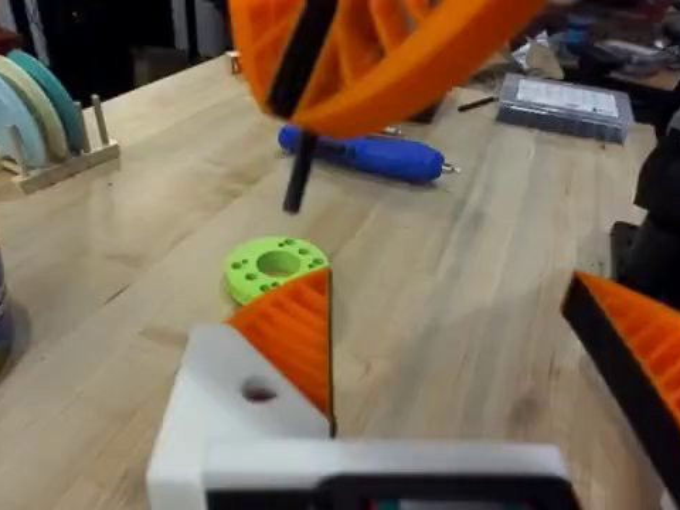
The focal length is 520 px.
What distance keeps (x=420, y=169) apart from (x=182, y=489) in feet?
1.696

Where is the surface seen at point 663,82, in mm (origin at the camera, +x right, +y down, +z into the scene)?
(896, -476, 1452)

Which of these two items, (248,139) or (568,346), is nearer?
(568,346)

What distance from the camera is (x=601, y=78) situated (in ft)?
4.929

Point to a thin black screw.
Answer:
(299, 169)

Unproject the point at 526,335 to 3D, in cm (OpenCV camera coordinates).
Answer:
(15.1, 6.5, 42.1)

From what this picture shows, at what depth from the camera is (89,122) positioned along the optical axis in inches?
26.85

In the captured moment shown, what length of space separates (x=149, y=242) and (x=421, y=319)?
0.259 meters

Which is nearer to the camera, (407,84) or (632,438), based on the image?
(407,84)

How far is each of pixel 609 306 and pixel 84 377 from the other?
32.4 centimetres

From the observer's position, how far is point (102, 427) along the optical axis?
317 millimetres

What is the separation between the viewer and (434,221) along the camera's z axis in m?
0.553

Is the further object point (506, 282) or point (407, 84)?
point (506, 282)

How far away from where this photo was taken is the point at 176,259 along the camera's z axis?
1.513 feet

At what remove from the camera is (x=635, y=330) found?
0.154 meters

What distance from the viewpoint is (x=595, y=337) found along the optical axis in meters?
0.167

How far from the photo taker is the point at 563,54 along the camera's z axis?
5.146 ft

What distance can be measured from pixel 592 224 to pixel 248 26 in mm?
549
